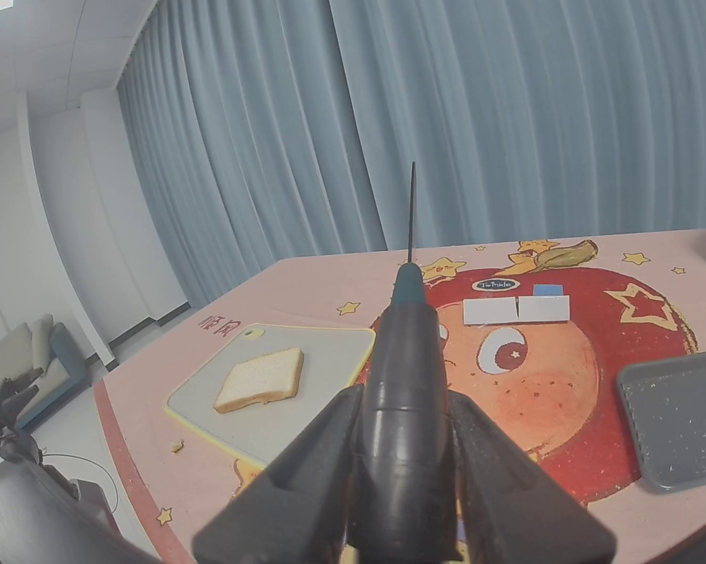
1. From the camera's point of view, is the point at [458, 351] more than 600 mm away? (yes/no)
no
2. From the camera's point of view, is the point at [202, 273] more than 6000 mm away? (yes/no)
no
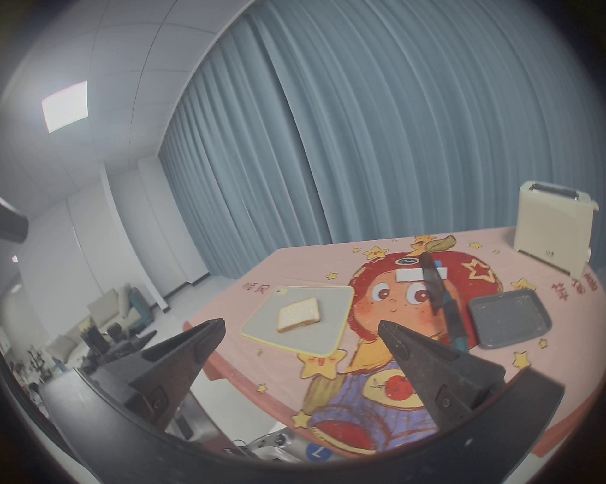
3. From the camera's point of view, is the knife @ [441, 296] more than 400 mm away? (yes/no)
no
4. From the camera's point of view, is the bread @ [299, 314] more than 600 mm away? (yes/no)
no
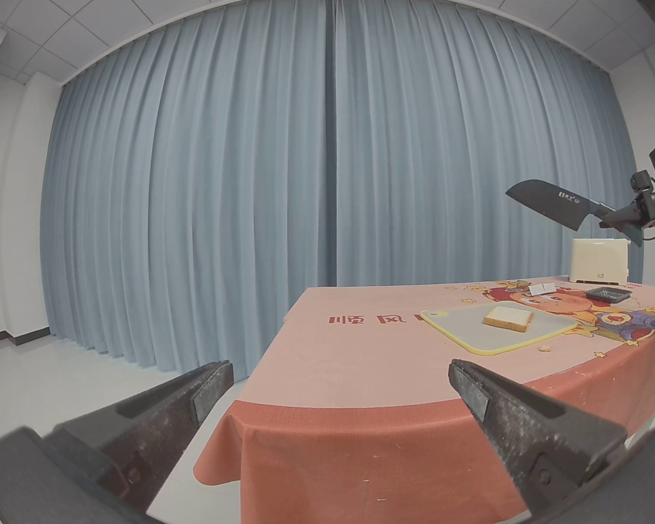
5. From the camera's point of view, is the board @ [474, 334] more than 140 mm away? (yes/no)
yes
6. From the camera's point of view, is the bread @ [507, 318] more than 200 mm away? (yes/no)
yes
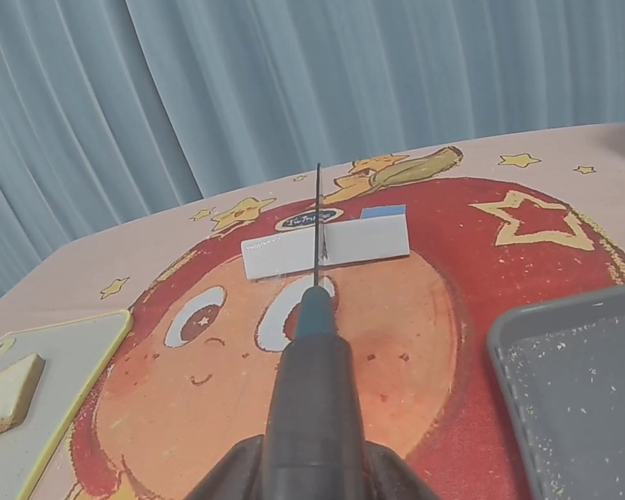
7. From the camera's point of view, is the point at [575, 382] more than 70 mm away? (yes/no)
yes
8. From the camera's point of view, is the point at [221, 44] more than 600 mm away? (yes/no)
yes
